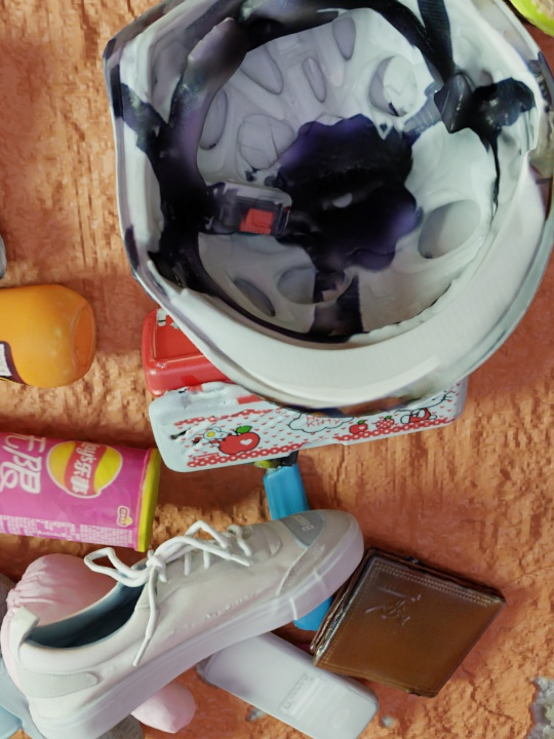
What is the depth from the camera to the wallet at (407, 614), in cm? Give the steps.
Edge pixels: (333, 598), (472, 649)
True size parallel to the image plane ≈ 11.2 cm
Size in pixels = √((472 − 333)² + (649 − 598)²) = 148 px
Focal length ≈ 940 px
Depth = focal length × true size / size in pixels = 940 × 11.2 / 148 = 71.1 cm
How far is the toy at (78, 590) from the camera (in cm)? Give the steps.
Edge pixels: (0, 635), (197, 706)
True size parallel to the image plane ≈ 14.9 cm
Size in pixels = √((197 − 0)² + (706 − 635)²) = 209 px
Depth = focal length × true size / size in pixels = 940 × 14.9 / 209 = 67.0 cm
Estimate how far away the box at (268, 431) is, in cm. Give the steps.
Edge pixels: (141, 335), (463, 409)
True size parallel to the image plane ≈ 21.4 cm
Size in pixels = √((463 − 141)² + (409 − 335)²) = 330 px
Depth = focal length × true size / size in pixels = 940 × 21.4 / 330 = 61.0 cm
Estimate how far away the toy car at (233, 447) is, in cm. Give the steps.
Edge pixels: (160, 451), (308, 441)
True size parallel to the image plane ≈ 10.2 cm
Size in pixels = √((308 − 160)² + (451 − 441)²) = 148 px
Depth = focal length × true size / size in pixels = 940 × 10.2 / 148 = 64.8 cm
